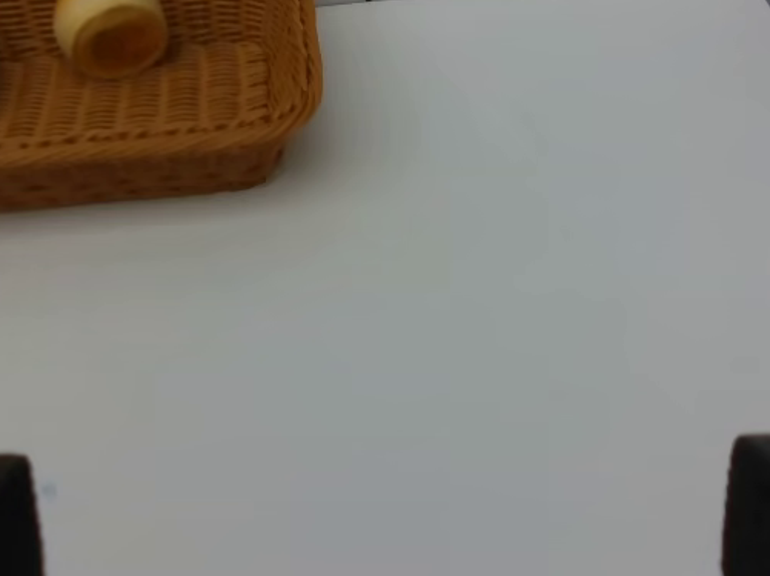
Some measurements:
Does the direction the gripper faces take it within 40 mm of the light tan wicker basket near column 245, row 135? True or false?
=> False.
Depth to the light tan wicker basket near column 245, row 135, please. (Unit: mm) No need to be exact. Digits only.
=> 492
